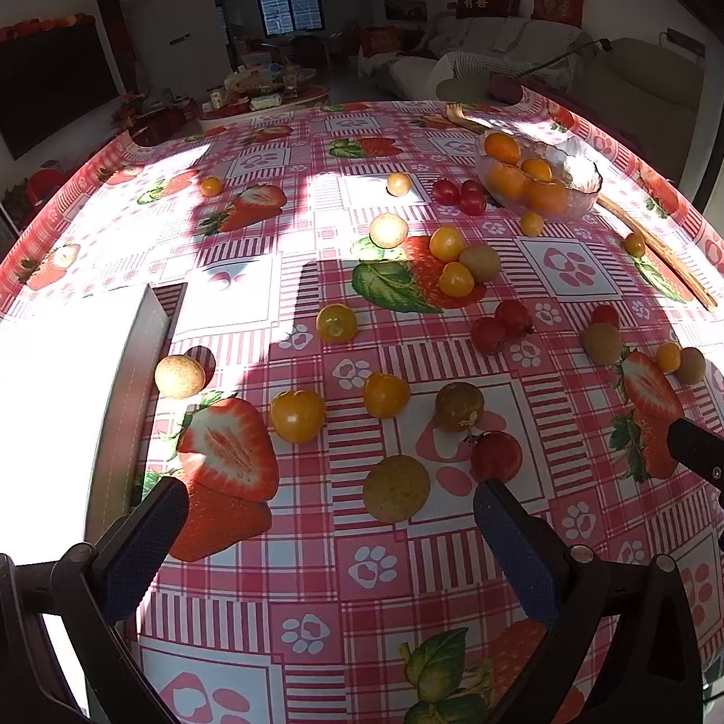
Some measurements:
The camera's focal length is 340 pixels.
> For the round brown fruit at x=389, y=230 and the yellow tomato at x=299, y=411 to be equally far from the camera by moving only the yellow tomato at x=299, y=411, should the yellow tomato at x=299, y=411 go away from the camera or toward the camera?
away from the camera
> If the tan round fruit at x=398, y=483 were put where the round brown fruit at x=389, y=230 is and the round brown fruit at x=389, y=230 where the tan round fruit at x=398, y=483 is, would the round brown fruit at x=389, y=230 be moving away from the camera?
no
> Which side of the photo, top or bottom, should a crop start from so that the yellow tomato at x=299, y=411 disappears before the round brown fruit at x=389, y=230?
bottom
